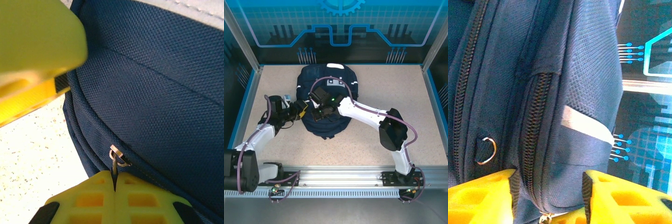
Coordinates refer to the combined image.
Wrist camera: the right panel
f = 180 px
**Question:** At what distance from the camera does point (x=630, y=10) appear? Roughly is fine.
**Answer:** 53 cm

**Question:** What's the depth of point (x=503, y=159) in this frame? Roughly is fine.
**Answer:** 9 cm

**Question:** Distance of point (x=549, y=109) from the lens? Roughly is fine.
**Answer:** 8 cm

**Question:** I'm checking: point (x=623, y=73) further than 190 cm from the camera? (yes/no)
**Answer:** No

